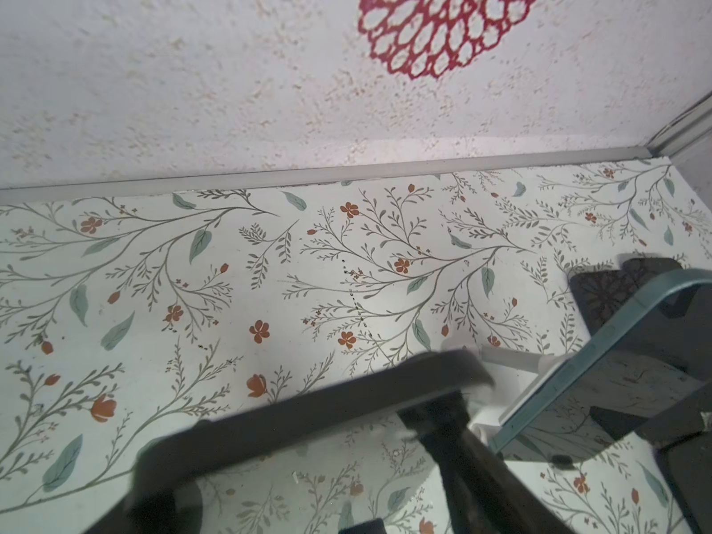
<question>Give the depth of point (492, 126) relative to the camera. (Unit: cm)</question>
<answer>~38.9cm</answer>
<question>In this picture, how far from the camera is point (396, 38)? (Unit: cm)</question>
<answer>~26.0cm</answer>
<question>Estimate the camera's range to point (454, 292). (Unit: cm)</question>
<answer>~30.2cm</answer>
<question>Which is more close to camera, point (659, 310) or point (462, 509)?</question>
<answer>Point (462, 509)</answer>
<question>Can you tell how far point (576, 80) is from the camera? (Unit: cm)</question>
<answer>~36.4cm</answer>
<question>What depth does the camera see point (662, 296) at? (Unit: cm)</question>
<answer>~12.3cm</answer>
